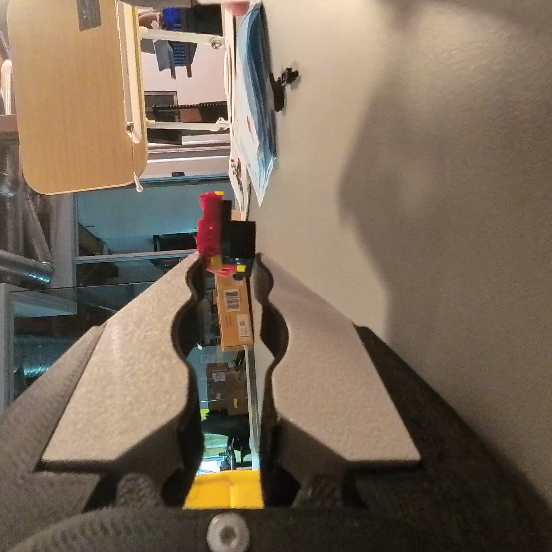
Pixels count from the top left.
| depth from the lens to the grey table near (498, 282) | 7.3 centimeters. |
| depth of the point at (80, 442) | 6.1 centimeters. |
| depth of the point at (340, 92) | 14.5 centimeters. |
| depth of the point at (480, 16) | 7.5 centimeters. |
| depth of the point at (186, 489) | 13.4 centimeters. |
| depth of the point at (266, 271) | 12.1 centimeters. |
